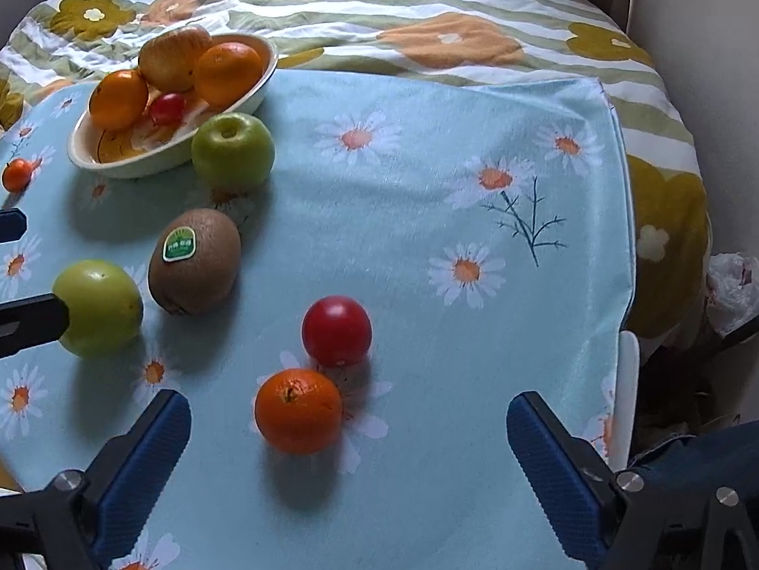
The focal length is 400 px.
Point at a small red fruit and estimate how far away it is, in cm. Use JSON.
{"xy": [335, 330], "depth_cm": 16.8}
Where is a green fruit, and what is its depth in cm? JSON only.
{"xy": [102, 297], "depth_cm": 17.2}
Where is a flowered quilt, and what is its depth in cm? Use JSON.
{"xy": [459, 29], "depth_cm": 67.2}
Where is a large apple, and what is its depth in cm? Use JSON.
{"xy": [233, 150], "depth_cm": 21.4}
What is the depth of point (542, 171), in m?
0.233
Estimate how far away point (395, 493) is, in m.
0.152
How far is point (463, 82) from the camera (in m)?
0.581
